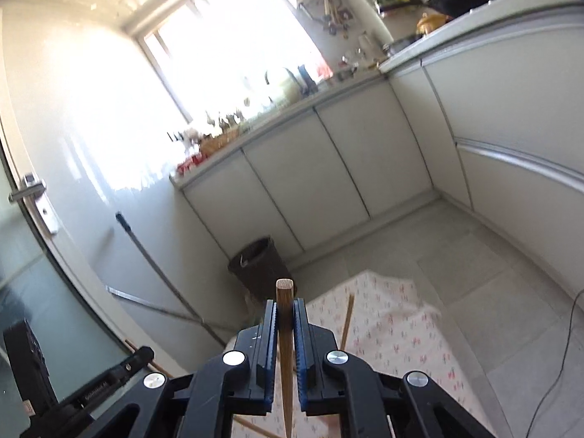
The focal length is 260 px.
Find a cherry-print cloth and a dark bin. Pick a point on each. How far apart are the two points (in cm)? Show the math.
Cherry-print cloth: at (395, 334), depth: about 46.8 cm
Dark bin: at (256, 264), depth: about 112.9 cm
Offset across the image: about 36.5 cm
Depth offset = 112.9 - 46.8 = 66.1 cm
Total distance = sqrt(offset across the image^2 + depth offset^2) = sqrt(36.5^2 + 66.1^2) = 75.5 cm
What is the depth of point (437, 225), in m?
1.093
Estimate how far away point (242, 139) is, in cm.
115.1
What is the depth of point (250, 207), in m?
1.313
